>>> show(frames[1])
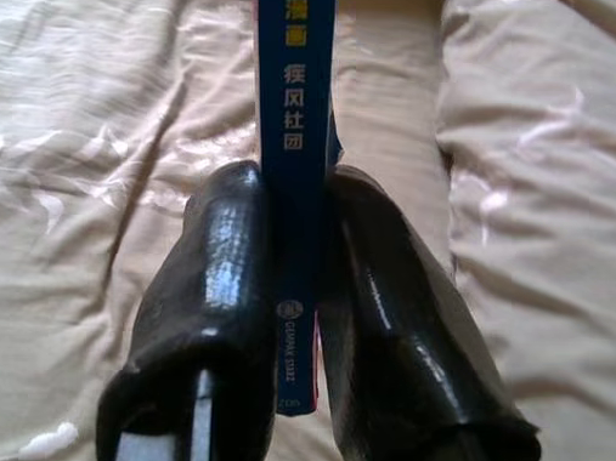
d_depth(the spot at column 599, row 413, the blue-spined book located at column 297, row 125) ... 0.187 metres
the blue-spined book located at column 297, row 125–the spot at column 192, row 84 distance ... 0.402 metres
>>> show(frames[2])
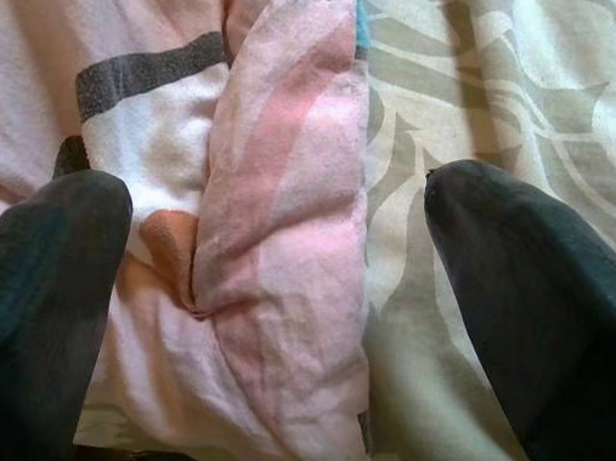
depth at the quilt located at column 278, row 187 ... 0.117 metres
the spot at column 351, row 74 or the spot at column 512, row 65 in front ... The spot at column 351, row 74
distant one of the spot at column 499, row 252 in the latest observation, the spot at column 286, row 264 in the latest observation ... The spot at column 286, row 264 in the latest observation
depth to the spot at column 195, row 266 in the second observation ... 0.115 metres
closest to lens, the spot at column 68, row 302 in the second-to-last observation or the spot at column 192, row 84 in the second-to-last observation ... The spot at column 68, row 302 in the second-to-last observation
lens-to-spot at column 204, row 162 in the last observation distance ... 0.121 metres
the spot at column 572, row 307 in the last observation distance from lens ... 0.063 metres
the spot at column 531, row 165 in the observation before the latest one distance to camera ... 0.353 metres
